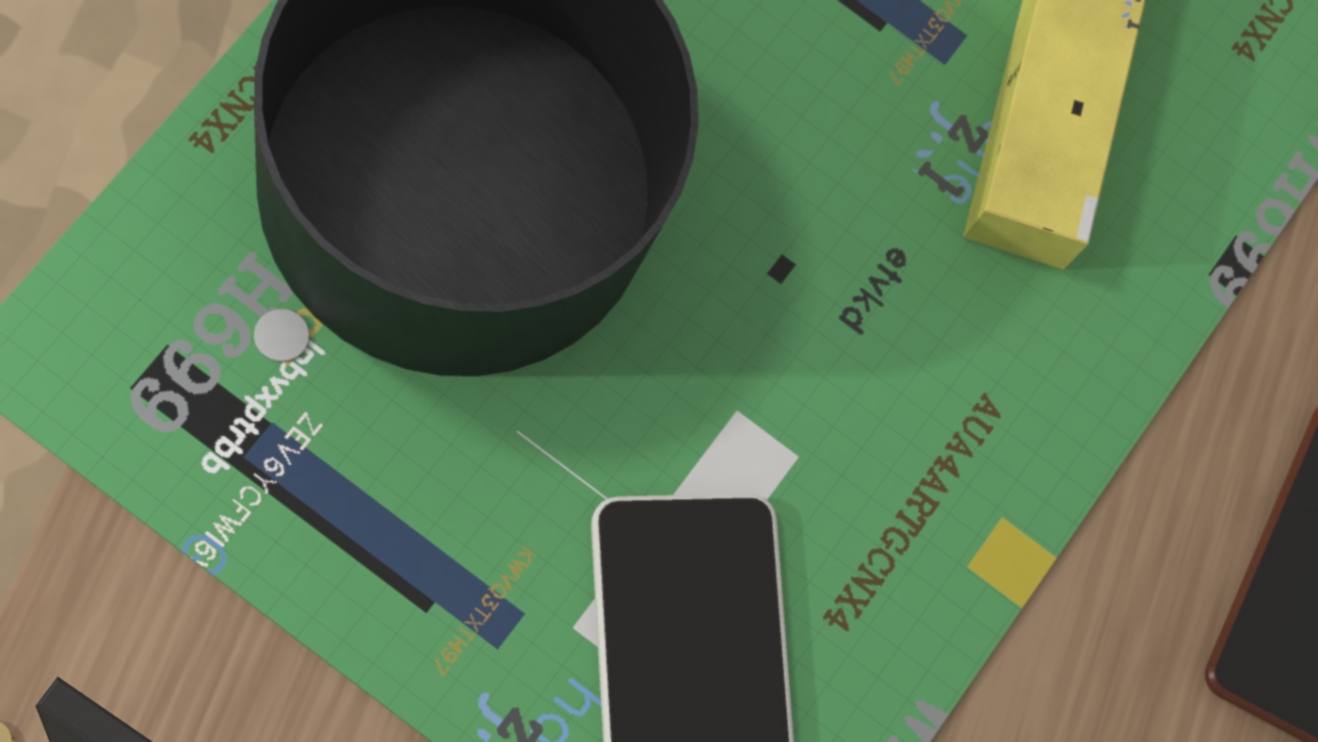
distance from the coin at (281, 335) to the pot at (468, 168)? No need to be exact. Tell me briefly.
Just about 0.11 meters.
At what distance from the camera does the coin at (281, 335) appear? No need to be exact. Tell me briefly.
1.06 meters or so.
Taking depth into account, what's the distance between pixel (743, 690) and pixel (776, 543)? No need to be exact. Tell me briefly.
Best guess: 0.06 meters.
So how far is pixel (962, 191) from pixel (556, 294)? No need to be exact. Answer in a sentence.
They're about 0.23 meters apart.
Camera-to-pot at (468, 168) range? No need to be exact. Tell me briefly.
Around 1.09 meters.
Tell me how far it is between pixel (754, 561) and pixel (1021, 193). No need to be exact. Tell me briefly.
Somewhere around 0.19 meters.
